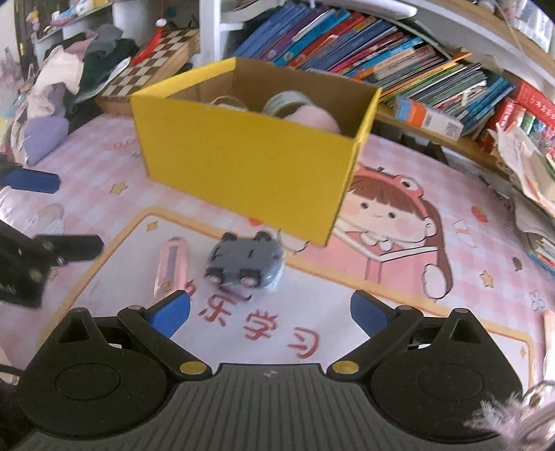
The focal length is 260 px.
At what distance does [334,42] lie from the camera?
41.6 centimetres

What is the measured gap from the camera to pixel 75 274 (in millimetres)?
206

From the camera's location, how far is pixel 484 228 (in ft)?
0.96

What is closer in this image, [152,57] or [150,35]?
[152,57]

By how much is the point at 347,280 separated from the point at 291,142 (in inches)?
5.18

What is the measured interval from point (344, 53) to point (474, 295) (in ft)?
1.60

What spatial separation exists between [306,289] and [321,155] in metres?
0.11

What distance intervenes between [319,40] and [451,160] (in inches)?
14.70

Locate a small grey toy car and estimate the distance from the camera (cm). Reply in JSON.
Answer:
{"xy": [242, 265], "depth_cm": 18.0}

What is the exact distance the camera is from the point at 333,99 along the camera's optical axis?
1.090 feet

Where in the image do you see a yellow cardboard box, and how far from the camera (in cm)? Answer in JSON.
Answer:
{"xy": [242, 160], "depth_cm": 21.8}

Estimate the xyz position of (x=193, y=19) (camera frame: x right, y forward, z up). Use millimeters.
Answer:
(-255, 632, 715)

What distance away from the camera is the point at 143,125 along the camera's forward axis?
0.24 metres

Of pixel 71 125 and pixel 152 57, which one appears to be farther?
pixel 152 57

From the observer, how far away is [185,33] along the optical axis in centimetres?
46.8

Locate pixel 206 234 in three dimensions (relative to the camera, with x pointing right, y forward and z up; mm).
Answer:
(-61, 253, -3)

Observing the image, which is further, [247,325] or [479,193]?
[479,193]

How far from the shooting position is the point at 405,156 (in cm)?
39.7

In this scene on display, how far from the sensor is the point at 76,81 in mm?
382

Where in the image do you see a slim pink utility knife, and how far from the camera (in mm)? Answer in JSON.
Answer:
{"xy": [170, 267], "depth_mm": 206}

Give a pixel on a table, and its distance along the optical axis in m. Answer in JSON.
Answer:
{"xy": [468, 243], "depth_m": 0.269}
